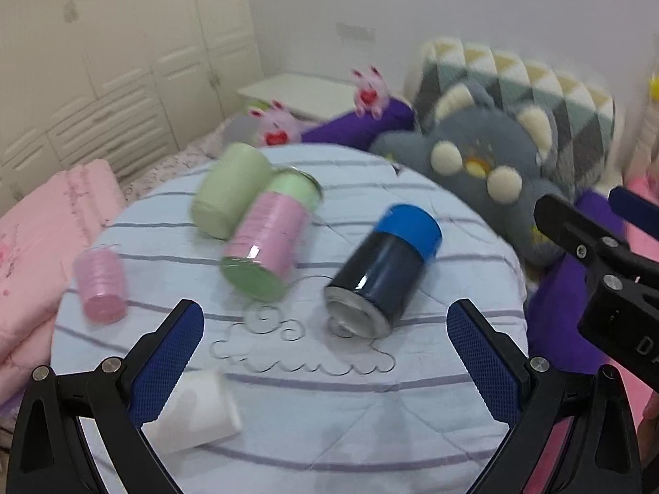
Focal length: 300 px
**If the arm carries something sideways from the blue-and-black glossy cylindrical cup @ (368, 295) to the pink cup @ (100, 274), which direction does it move across the picture, left or right?**
left

**Starting above the blue-and-black glossy cylindrical cup @ (368, 295), does the gripper need to move right in the image to reach the pink cup @ (100, 274)?**
no

